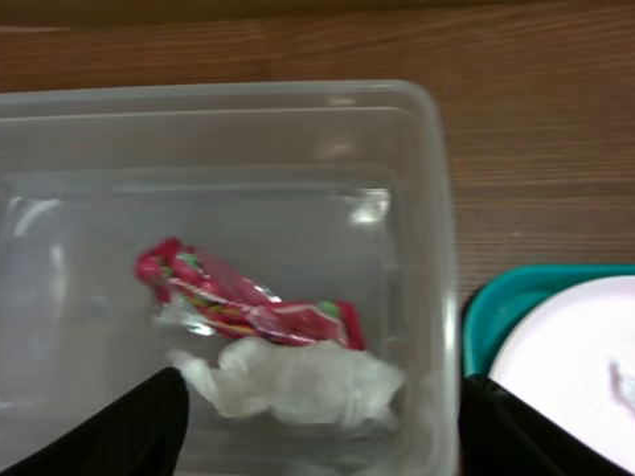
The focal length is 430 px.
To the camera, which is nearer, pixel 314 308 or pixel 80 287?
pixel 314 308

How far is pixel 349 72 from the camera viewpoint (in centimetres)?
34.1

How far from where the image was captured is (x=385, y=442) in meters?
0.25

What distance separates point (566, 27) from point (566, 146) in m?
0.11

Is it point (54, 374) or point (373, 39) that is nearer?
point (54, 374)

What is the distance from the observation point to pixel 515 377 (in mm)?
238

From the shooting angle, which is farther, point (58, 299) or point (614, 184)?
point (58, 299)

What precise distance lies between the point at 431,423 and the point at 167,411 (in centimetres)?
11.3

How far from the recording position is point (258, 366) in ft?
0.81

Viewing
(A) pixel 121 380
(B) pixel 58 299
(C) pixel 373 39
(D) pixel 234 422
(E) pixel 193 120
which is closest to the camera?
(E) pixel 193 120

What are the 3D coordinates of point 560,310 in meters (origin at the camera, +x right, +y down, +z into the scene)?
(0.141, 0.042, 0.245)

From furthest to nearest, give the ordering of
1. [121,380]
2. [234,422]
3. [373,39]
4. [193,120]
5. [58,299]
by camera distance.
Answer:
[373,39]
[58,299]
[121,380]
[234,422]
[193,120]

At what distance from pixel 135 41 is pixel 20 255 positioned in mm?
206

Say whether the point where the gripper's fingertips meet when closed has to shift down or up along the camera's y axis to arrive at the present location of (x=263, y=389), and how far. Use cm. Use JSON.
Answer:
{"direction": "down", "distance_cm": 5.3}

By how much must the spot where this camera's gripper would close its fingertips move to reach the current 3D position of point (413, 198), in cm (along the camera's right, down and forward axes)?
(5.1, -5.5, 13.7)

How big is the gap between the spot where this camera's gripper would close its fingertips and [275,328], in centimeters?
17.1

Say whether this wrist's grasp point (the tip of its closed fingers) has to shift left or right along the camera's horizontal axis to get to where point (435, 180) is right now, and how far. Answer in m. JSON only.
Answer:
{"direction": "right", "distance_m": 0.052}

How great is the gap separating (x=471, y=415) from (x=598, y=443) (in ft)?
0.67

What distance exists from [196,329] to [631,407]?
264mm

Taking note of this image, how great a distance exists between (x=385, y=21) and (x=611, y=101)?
182 millimetres

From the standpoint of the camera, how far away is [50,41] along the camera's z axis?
39.6 cm

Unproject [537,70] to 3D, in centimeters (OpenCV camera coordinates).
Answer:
(16.6, -12.6, 31.9)

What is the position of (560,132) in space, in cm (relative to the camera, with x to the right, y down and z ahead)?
(17.3, -7.5, 30.1)

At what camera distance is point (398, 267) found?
0.923 feet

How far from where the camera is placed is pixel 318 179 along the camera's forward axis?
0.30 meters

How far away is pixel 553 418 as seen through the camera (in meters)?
0.23

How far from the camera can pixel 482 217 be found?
0.29 m
